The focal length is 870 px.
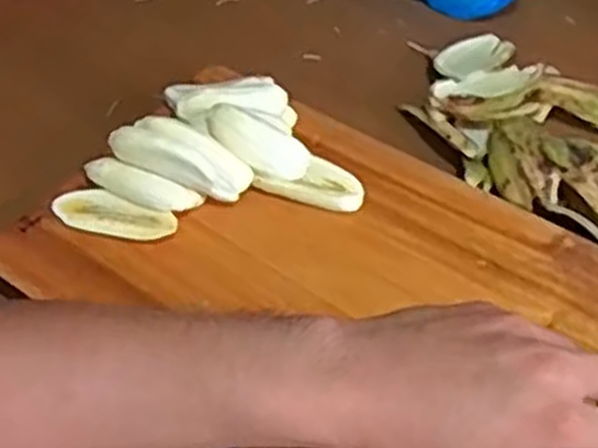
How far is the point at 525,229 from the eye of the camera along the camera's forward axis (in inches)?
23.12

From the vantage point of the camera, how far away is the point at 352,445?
1.263ft

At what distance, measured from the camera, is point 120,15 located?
79.9 cm

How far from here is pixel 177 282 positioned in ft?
1.80

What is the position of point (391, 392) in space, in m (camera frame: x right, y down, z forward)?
(0.039, 0.072, 0.383)

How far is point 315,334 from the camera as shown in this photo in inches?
15.38

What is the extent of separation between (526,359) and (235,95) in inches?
11.79

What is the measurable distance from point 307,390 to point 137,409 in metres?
0.07

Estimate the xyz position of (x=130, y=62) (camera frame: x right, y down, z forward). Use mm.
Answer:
(-166, -158, 837)

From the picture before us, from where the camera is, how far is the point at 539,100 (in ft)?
2.22

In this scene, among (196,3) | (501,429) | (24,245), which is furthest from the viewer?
(196,3)

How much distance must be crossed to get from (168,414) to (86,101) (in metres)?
0.55

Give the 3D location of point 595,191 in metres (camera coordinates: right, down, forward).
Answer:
(0.194, -0.022, 0.591)

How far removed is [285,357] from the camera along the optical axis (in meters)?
0.38

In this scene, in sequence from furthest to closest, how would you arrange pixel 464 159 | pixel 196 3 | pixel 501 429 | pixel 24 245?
pixel 196 3, pixel 464 159, pixel 24 245, pixel 501 429

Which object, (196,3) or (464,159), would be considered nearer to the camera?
(464,159)

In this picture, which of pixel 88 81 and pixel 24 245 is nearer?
pixel 24 245

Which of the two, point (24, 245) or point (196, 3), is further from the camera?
point (196, 3)

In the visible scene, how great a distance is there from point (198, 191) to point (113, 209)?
0.184ft

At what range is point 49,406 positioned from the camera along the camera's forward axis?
1.218 ft

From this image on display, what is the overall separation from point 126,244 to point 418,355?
0.765ft

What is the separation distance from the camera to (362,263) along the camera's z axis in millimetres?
561

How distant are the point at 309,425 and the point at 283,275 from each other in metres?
0.18
